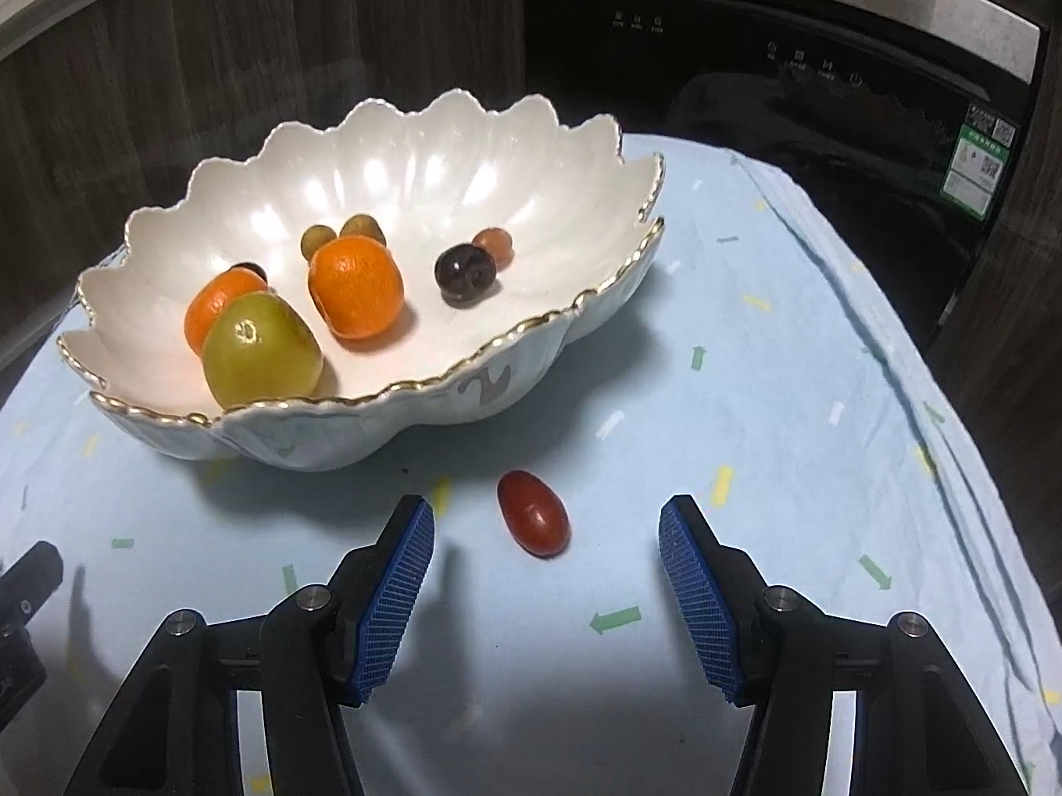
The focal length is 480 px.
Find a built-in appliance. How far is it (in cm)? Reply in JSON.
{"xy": [884, 84], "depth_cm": 25.7}
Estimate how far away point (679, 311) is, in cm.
22.1
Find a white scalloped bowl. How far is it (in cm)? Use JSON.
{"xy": [454, 169], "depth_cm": 28.2}
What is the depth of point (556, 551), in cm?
13.9
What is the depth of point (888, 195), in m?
0.309
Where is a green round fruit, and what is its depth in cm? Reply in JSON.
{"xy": [263, 352], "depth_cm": 14.5}
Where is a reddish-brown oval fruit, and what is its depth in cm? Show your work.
Pixel: (537, 521)
Opposite edges: (506, 522), (562, 503)
Size in the image = √((562 − 506)² + (522 − 503)²) = 59 px
True size ≈ 1.8 cm
Distance = focal length × true size / size in the image = 480 × 1.8 / 59 = 14.6 cm
